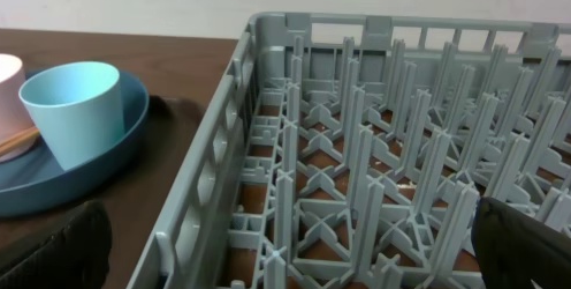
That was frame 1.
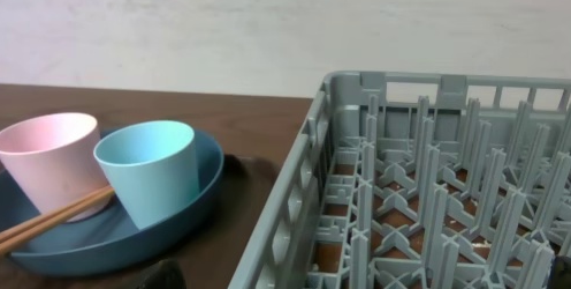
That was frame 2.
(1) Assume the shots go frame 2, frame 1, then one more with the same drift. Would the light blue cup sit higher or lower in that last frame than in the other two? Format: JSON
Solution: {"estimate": "higher"}
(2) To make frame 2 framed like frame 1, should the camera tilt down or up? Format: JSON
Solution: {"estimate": "down"}
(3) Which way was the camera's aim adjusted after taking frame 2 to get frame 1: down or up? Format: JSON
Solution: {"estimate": "down"}
